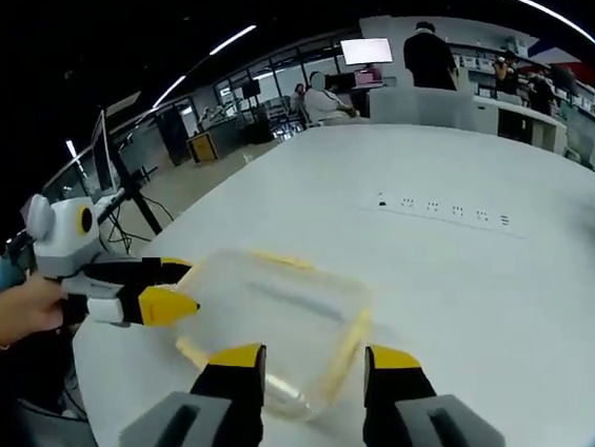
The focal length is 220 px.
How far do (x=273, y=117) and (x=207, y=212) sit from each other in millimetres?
4787

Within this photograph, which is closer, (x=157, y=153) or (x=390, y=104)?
(x=390, y=104)

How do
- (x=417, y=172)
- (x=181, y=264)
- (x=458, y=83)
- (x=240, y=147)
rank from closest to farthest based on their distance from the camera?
(x=181, y=264) → (x=417, y=172) → (x=458, y=83) → (x=240, y=147)

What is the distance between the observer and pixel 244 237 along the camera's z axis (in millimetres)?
366

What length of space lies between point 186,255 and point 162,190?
438.4 centimetres

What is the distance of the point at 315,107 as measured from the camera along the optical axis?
1.964 m

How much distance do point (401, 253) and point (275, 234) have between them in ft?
0.632

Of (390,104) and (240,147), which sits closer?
(390,104)

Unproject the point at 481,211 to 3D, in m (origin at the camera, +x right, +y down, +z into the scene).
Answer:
(0.288, -0.026, 0.260)

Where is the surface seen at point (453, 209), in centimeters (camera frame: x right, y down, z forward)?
(24.1, -2.7, 28.3)

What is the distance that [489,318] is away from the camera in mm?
140

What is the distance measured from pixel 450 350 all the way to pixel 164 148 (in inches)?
256.22

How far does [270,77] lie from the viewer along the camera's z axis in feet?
15.517

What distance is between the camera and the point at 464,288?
0.586ft

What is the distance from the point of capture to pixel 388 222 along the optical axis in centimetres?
30.0

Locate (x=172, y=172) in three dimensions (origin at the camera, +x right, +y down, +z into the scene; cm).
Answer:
(-331.5, -139.2, 508.9)

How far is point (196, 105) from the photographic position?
5180 millimetres

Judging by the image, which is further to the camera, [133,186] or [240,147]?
[240,147]

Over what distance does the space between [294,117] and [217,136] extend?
1.692 meters

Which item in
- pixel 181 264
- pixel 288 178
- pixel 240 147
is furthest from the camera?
pixel 240 147

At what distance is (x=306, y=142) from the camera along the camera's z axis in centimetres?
78.3

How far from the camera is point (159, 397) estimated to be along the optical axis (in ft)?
0.509

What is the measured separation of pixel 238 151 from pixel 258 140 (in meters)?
0.512
